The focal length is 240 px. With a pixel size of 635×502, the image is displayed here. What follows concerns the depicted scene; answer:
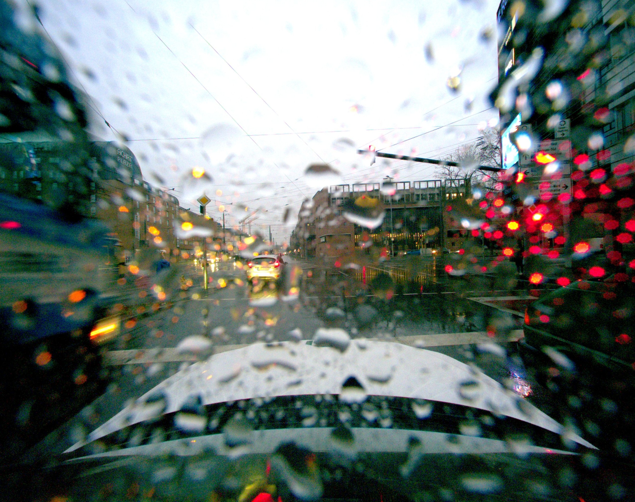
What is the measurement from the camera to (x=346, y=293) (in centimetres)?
842

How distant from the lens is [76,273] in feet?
5.65

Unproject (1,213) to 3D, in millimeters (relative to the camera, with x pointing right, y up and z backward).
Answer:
(-1786, 199, -1325)

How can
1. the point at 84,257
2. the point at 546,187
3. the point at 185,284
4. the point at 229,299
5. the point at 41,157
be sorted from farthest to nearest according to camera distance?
the point at 546,187 → the point at 185,284 → the point at 229,299 → the point at 84,257 → the point at 41,157

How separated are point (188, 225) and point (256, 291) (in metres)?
4.11

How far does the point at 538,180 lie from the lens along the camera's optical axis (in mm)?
11943

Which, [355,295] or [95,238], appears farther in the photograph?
[355,295]

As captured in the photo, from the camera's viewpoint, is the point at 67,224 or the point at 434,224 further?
the point at 434,224

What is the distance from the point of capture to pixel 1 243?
1305mm

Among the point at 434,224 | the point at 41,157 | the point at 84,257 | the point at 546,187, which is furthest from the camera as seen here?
the point at 434,224

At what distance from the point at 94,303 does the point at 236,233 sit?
9.79 m

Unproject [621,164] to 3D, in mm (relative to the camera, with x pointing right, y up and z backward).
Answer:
(12877, 3614, -10201)

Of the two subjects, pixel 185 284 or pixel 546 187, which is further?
pixel 546 187

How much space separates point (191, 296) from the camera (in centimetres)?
827

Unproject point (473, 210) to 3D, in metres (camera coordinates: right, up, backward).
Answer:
(8.64, 2.18, -13.53)

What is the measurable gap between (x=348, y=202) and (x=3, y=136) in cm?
6817

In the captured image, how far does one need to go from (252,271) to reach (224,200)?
3.45 meters

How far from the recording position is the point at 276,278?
10997 mm

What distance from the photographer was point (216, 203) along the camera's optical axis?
1079 cm

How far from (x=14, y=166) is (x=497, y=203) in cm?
1645

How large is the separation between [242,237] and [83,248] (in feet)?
32.0

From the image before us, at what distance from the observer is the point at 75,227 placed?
1.67 metres

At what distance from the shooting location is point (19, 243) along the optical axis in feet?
4.65
